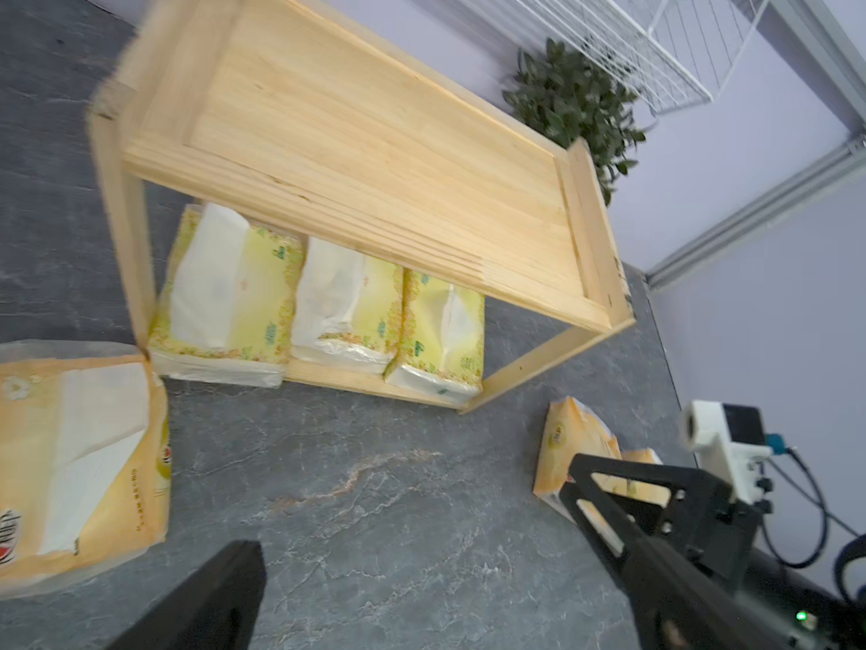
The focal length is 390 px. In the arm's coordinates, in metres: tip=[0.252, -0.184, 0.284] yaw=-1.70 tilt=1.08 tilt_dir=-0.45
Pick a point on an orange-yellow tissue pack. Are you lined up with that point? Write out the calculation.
Orange-yellow tissue pack: at (51, 473)
Spot straight below the gripper: (254, 572)
Gap right in the picture ≈ -0.133 m
Gap up in the picture ≈ 0.048 m
Picture right, in the arm's axes = (cos(yaw), sin(yaw)) = (cos(-1.70), sin(-1.70)) = (-0.129, -0.992)
Picture up, in the arm's axes = (-sin(yaw), cos(yaw)) = (0.992, -0.129)
Move = gap right · picture right + gap up · picture up = -0.133 · (-0.129, -0.992) + 0.048 · (0.992, -0.129) = (0.065, 0.126) m
Target = tip + move = (0.252, -0.184) + (0.065, 0.126) = (0.317, -0.058) m
Length of the move = √(0.065² + 0.126²) = 0.142 m
Lined up (within 0.02 m)? 0.142 ≥ 0.02, so no
